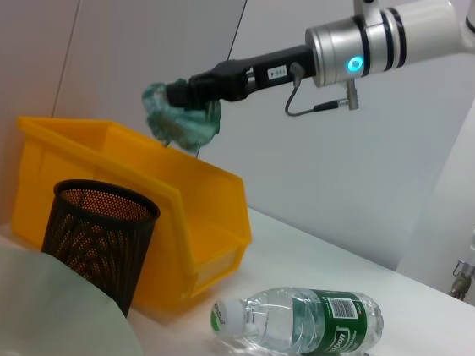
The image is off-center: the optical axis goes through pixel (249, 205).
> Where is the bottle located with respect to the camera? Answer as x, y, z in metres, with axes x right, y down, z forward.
(0.033, 0.102, 0.453)
